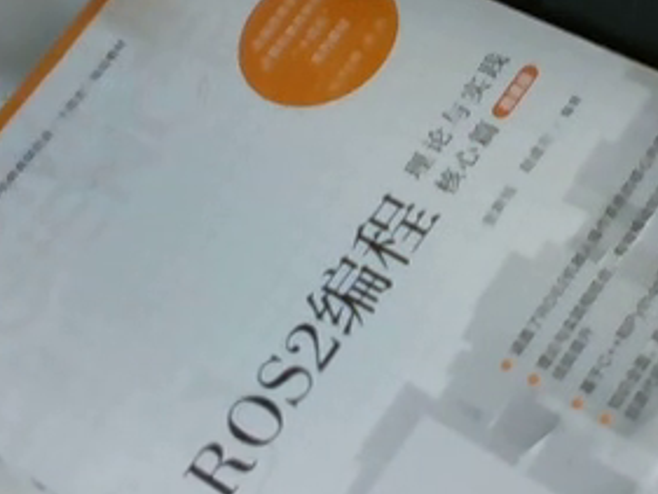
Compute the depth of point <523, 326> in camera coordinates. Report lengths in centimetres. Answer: 36.0 cm.
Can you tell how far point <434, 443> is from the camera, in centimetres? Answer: 35.3 cm.
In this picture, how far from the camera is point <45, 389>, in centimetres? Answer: 40.4 cm.
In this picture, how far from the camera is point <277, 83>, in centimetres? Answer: 42.7 cm.
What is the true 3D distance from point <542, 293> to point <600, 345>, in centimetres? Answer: 2.2 cm.
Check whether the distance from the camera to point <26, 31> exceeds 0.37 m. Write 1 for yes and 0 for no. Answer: 1
